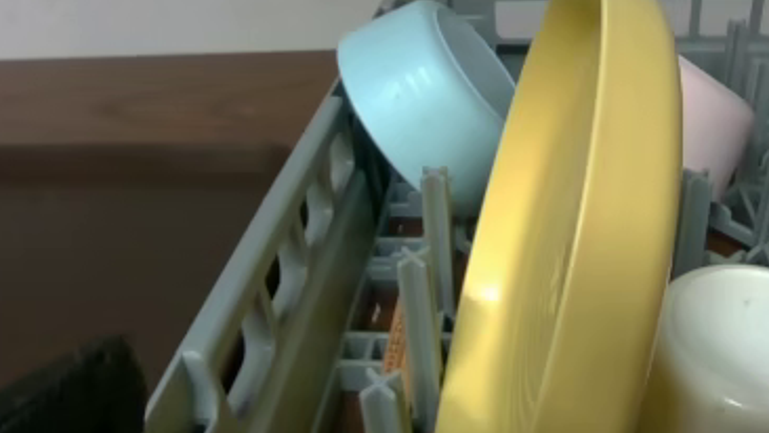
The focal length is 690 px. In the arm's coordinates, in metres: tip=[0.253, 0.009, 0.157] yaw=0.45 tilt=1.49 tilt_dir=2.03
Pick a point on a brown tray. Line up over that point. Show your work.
Brown tray: at (3, 253)
Where the gripper would land: below the image
Offset right in the image: about -0.282 m
Offset up in the image: about 0.243 m
Image right, in the arm's axes = (cos(yaw), sin(yaw)) = (cos(0.45), sin(0.45)) = (0.900, 0.435)
Image up, in the arm's axes = (-sin(yaw), cos(yaw)) = (-0.435, 0.900)
Move = offset right * image right + offset up * image up = -0.282 * (0.900, 0.435) + 0.243 * (-0.435, 0.900) = (-0.360, 0.096) m
New position = tip + move = (0.253, 0.009) + (-0.360, 0.096) = (-0.107, 0.105) m
Length of the move = sqrt((-0.360)^2 + 0.096^2) = 0.373 m
Lined up already (within 0.02 m)? 0.373 >= 0.02, so no
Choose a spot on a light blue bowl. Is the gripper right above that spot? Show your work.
Light blue bowl: at (427, 85)
Where the gripper would land: below the image
Offset right in the image: about -0.024 m
Offset up in the image: about 0.222 m
Image right, in the arm's axes = (cos(yaw), sin(yaw)) = (cos(0.45), sin(0.45)) = (0.900, 0.435)
Image up, in the arm's axes = (-sin(yaw), cos(yaw)) = (-0.435, 0.900)
Move = offset right * image right + offset up * image up = -0.024 * (0.900, 0.435) + 0.222 * (-0.435, 0.900) = (-0.118, 0.189) m
New position = tip + move = (0.253, 0.009) + (-0.118, 0.189) = (0.135, 0.198) m
Length of the move = sqrt((-0.118)^2 + 0.189^2) = 0.223 m
Lined up (within 0.02 m)? 0.223 >= 0.02, so no
